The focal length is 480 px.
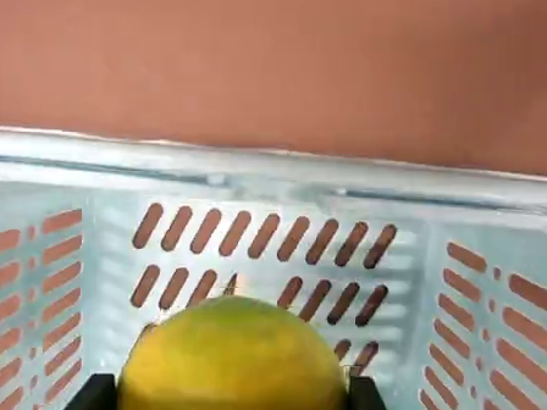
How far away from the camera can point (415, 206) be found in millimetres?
175

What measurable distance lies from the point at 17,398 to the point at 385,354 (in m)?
0.260

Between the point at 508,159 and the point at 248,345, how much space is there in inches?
11.52

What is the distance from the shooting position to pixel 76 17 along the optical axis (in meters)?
0.330

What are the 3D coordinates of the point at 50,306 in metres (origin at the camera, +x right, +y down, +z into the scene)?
(-0.143, 0.065, 0.295)

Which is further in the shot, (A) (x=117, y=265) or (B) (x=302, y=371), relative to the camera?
(A) (x=117, y=265)

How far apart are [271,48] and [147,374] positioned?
0.855ft

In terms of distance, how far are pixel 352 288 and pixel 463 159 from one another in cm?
12.5

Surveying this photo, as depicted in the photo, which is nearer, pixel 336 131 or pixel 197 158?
pixel 197 158

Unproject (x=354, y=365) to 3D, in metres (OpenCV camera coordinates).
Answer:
(0.065, 0.128, 0.371)

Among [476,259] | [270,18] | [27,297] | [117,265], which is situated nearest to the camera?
[27,297]

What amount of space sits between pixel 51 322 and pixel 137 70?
0.596 ft

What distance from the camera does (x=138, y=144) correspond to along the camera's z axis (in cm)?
16.9

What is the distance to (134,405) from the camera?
0.129 m

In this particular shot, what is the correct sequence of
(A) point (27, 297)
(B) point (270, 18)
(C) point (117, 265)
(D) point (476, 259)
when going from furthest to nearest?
1. (C) point (117, 265)
2. (B) point (270, 18)
3. (D) point (476, 259)
4. (A) point (27, 297)

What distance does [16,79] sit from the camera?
13.19 inches

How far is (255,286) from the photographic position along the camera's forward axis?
0.360 m

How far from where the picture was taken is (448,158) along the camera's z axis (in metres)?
0.350

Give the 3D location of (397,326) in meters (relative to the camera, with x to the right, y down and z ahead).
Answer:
(0.096, 0.095, 0.366)

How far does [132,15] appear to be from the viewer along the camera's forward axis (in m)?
0.331

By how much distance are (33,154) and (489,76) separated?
0.303 m

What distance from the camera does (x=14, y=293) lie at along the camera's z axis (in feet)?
0.834

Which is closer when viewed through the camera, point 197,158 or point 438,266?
point 197,158
